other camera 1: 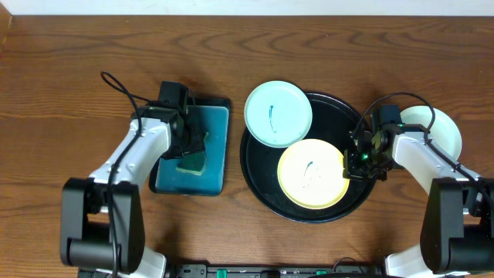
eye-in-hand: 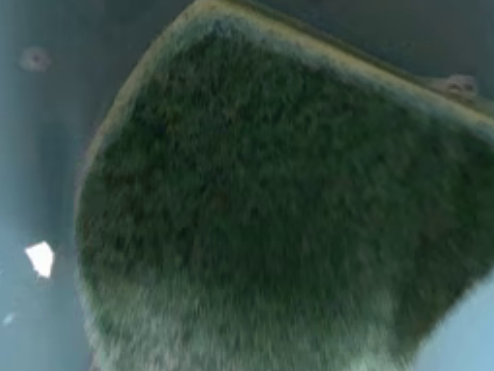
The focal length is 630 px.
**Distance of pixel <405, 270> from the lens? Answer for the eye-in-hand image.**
Pixel <405, 270> lies at roughly 9.9 cm from the camera.

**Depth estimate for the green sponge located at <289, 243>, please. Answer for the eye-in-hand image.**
The depth of the green sponge located at <289, 243> is 9.6 cm.

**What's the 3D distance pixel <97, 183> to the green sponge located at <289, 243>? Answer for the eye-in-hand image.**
The 3D distance between pixel <97, 183> and the green sponge located at <289, 243> comes to 3.0 cm.

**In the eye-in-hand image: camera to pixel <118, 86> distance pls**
From where the picture was taken, pixel <118, 86> is about 10.9 cm away.

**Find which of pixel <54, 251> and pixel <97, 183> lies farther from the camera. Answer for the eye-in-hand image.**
When pixel <54, 251> and pixel <97, 183> are compared by camera distance, the farther is pixel <54, 251>.

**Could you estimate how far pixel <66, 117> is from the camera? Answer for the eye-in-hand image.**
The camera depth at pixel <66, 117> is 10.9 cm.

